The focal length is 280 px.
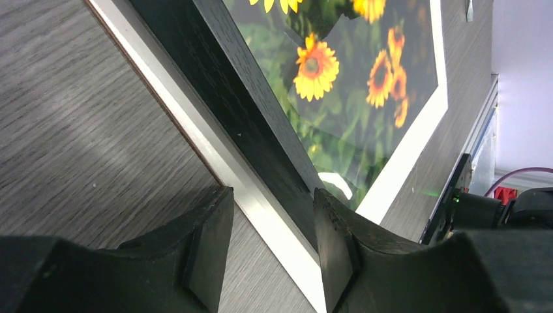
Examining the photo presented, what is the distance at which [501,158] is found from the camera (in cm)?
67.9

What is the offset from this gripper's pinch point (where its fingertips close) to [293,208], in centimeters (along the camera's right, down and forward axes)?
(1.4, 1.5, 3.4)

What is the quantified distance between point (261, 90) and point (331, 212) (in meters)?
0.075

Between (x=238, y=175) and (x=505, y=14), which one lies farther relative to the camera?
(x=505, y=14)

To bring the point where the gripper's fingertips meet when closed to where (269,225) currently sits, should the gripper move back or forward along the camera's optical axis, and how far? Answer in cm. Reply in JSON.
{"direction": "forward", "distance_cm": 2.7}

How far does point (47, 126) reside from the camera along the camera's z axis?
94 mm

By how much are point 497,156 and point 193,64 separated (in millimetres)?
805

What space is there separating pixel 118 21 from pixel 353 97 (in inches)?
6.40

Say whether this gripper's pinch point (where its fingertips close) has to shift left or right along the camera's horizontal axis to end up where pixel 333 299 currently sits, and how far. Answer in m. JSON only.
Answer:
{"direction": "right", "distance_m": 0.022}

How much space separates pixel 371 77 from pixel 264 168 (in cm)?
13.0

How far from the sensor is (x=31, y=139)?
0.092 meters

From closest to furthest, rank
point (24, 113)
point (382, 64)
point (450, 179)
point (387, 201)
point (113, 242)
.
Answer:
point (24, 113) → point (113, 242) → point (382, 64) → point (387, 201) → point (450, 179)

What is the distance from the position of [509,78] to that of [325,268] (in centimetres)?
65.3

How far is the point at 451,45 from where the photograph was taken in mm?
353

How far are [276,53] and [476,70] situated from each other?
45.0cm

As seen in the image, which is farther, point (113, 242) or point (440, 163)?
point (440, 163)

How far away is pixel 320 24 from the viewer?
0.579ft

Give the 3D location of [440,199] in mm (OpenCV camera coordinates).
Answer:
(253, 64, 430)

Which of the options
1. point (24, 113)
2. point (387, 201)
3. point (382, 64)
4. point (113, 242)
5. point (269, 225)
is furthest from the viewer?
point (387, 201)

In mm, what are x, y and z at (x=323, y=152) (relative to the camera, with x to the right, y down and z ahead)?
(33, -4, 200)

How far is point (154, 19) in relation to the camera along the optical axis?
4.32 inches

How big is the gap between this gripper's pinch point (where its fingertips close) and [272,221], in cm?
3.6

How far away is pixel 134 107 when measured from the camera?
4.41 inches

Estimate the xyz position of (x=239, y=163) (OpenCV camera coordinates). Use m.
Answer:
(-0.020, 0.003, 0.152)

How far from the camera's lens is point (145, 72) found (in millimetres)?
112

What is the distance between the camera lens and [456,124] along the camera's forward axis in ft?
1.400

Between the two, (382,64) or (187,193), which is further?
(382,64)
